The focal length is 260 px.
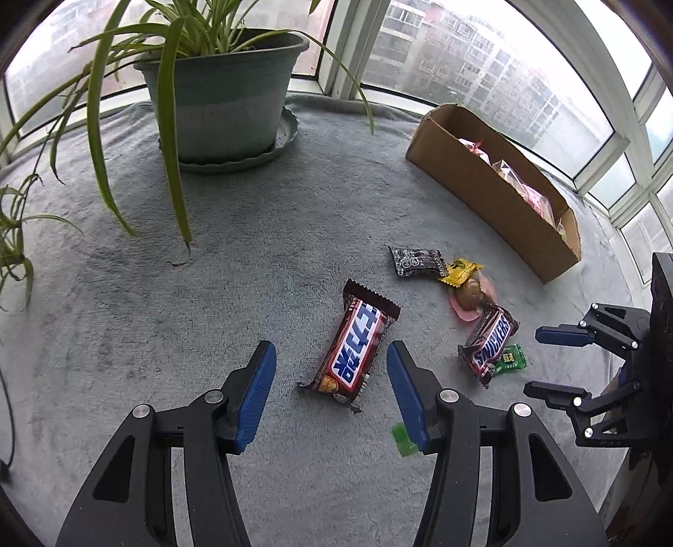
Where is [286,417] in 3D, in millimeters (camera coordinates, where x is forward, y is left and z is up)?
(132, 26, -79)

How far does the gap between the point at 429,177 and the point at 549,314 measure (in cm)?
22.4

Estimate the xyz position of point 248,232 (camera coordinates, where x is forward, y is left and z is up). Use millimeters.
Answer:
(183, 61, 35)

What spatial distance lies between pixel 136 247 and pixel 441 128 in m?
0.304

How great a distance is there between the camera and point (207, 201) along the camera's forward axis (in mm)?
188

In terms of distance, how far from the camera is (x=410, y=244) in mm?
214

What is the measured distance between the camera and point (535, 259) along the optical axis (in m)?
0.239

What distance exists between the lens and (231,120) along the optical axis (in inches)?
6.37

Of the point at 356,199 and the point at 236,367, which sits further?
the point at 356,199

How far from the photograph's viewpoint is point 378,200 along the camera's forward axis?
23.1cm

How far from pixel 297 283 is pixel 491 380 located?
17.3 centimetres

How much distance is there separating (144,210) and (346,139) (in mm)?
227

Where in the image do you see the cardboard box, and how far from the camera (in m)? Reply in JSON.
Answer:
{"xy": [496, 198], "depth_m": 0.231}

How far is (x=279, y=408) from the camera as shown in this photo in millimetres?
134

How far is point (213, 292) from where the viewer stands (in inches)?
6.17

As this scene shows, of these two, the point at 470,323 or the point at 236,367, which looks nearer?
the point at 236,367

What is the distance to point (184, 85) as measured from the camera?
11.8 centimetres
